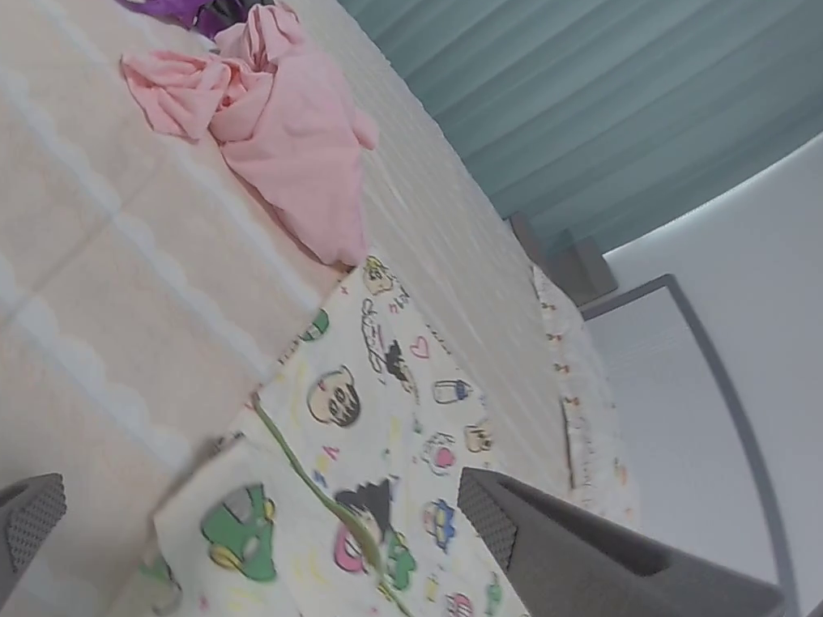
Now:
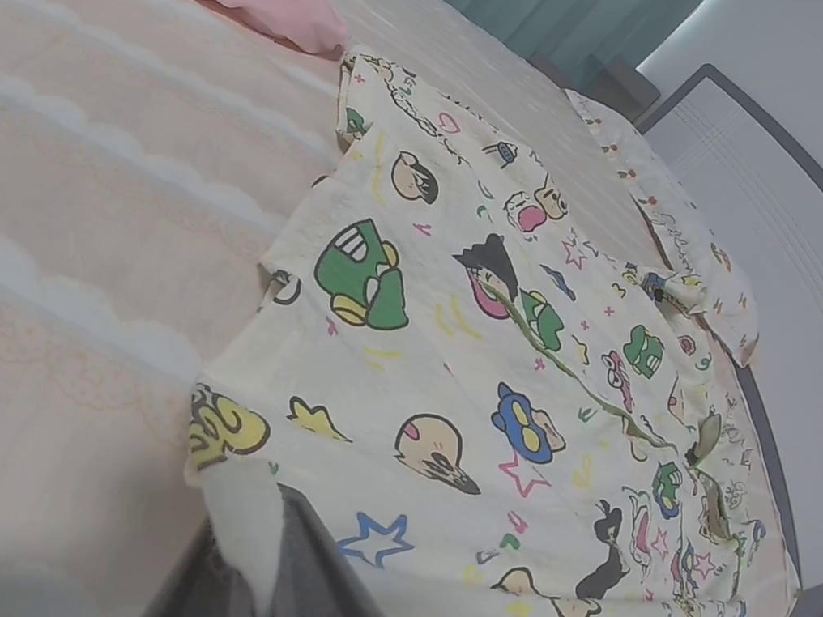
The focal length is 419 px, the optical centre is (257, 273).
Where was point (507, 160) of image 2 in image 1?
[455, 397]
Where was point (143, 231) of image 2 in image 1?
[140, 526]
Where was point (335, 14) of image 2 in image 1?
[362, 233]
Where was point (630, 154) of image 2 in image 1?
[571, 349]
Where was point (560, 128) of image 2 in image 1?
[517, 316]
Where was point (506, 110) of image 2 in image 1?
[475, 308]
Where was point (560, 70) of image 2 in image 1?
[533, 236]
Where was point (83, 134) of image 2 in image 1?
[100, 401]
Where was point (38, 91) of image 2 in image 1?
[64, 330]
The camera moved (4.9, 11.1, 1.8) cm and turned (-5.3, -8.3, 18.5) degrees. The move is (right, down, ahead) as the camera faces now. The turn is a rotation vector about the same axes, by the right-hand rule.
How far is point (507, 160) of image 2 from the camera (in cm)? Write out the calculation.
Same point in image 1: (455, 397)
Lens distortion: too large to triangulate
Depth by eye ≈ 32.0 cm
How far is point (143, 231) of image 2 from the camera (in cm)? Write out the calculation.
Same point in image 1: (140, 526)
Lens distortion: too large to triangulate
Depth by eye ≈ 14.8 cm
